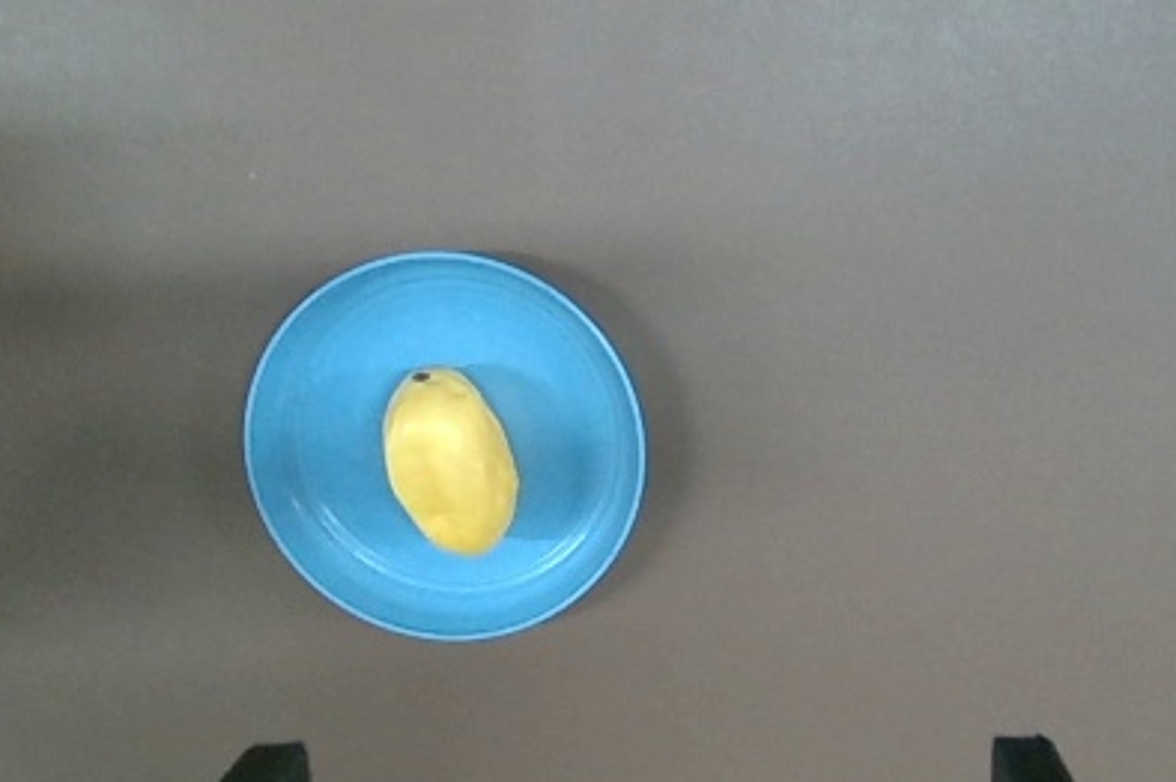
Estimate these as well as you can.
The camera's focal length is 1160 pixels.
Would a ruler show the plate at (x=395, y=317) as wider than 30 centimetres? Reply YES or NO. NO
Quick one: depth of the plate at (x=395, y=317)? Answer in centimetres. Approx. 56.4 centimetres
